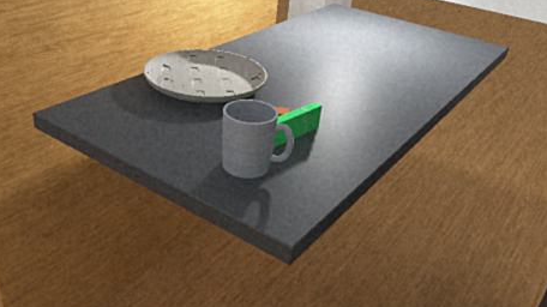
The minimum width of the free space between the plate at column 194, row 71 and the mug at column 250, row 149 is 149 millimetres.
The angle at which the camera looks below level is 30 deg.
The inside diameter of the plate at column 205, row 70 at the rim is 231 millimetres.
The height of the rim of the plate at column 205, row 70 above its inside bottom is 23 millimetres.
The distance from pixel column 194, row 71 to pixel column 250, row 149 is 396 millimetres.
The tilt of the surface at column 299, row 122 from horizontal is 89 deg.
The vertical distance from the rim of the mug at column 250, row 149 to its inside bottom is 84 millimetres.
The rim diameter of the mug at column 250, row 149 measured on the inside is 71 millimetres.
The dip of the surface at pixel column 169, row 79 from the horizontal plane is 0 deg.
